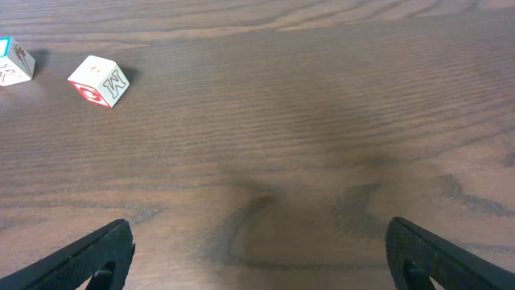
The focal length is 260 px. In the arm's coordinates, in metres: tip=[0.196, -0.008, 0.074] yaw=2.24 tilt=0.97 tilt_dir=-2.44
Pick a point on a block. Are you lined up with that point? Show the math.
Block: pixel (17, 60)
Going straight down, the gripper lands at: (262, 266)
Gap right in the image ≈ -0.231 m
Gap up in the image ≈ 0.175 m
Image right, in the arm's axes = (cos(yaw), sin(yaw)) = (cos(2.24), sin(2.24)) = (-0.620, 0.784)
Image up, in the arm's axes = (-sin(yaw), cos(yaw)) = (-0.784, -0.620)
Move = gap right × image right + gap up × image up = -0.231 × (-0.620, 0.784) + 0.175 × (-0.784, -0.620) = (0.006, -0.290) m
New position = tip + move = (0.196, -0.008) + (0.006, -0.290) = (0.202, -0.298) m
Length of the move = √(0.006² + (-0.290)²) = 0.290 m
Lined up (within 0.02 m)? 0.290 ≥ 0.02, so no
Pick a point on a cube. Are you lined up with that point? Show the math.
Cube: pixel (97, 79)
Going straight down, the gripper lands at: (262, 266)
Gap right in the image ≈ -0.136 m
Gap up in the image ≈ 0.138 m
Image right, in the arm's axes = (cos(yaw), sin(yaw)) = (cos(2.24), sin(2.24)) = (-0.620, 0.784)
Image up, in the arm's axes = (-sin(yaw), cos(yaw)) = (-0.784, -0.620)
Move = gap right × image right + gap up × image up = -0.136 × (-0.620, 0.784) + 0.138 × (-0.784, -0.620) = (-0.024, -0.192) m
New position = tip + move = (0.196, -0.008) + (-0.024, -0.192) = (0.172, -0.200) m
Length of the move = √((-0.024)² + (-0.192)²) = 0.193 m
Lined up (within 0.02 m)? 0.193 ≥ 0.02, so no
